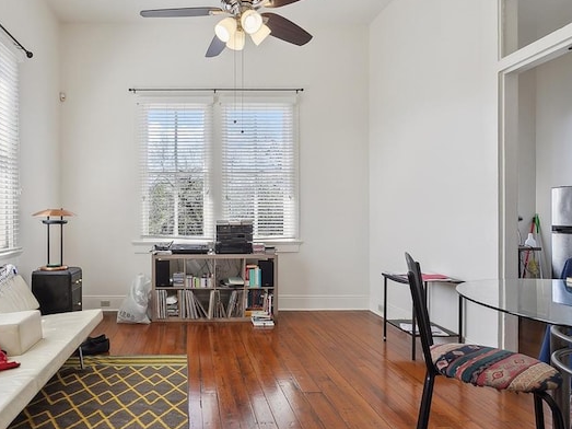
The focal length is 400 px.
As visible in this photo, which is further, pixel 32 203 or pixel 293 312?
pixel 293 312

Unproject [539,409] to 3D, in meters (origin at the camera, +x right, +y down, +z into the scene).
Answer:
(1.05, 0.81, 1.72)

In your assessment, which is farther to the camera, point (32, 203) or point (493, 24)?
point (32, 203)

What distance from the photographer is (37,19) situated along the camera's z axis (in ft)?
12.7

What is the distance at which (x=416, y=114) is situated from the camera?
13.0 ft

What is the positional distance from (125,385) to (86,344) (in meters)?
0.82

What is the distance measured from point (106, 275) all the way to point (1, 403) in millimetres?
3078

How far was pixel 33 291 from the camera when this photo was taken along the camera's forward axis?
10.8 feet

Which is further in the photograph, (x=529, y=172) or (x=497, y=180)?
(x=529, y=172)

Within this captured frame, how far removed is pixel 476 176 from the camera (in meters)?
3.16

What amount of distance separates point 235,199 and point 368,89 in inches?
83.0

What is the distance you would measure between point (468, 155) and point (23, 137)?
3.88 meters

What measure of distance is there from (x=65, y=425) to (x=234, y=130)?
3.44 metres

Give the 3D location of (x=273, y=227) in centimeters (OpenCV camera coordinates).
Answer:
(-15, 15, 482)

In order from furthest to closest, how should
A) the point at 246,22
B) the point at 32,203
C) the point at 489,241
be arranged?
1. the point at 32,203
2. the point at 489,241
3. the point at 246,22

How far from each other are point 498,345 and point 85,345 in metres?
3.14

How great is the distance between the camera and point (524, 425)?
2.24 meters

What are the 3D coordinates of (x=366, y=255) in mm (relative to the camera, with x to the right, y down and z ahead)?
(984, 500, 4957)

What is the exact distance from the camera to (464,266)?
10.8ft

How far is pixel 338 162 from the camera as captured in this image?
16.1ft

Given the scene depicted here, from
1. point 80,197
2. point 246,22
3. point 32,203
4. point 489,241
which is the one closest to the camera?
point 246,22

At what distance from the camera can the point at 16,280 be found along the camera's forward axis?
3.02m

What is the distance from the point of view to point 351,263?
16.2 feet
